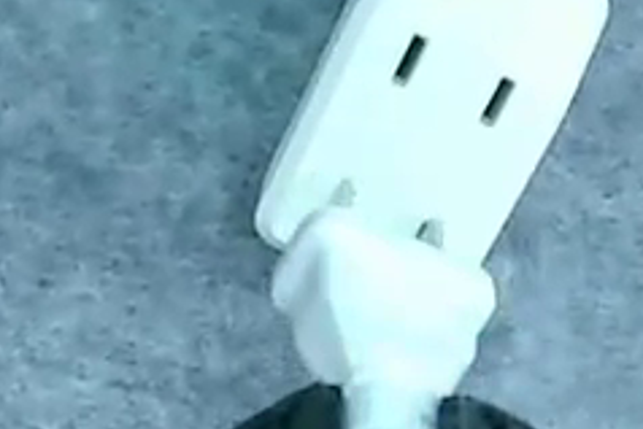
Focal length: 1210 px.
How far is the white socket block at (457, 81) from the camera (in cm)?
14.8
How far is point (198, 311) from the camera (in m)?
0.181
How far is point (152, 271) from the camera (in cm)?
17.8
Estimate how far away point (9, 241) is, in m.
0.175
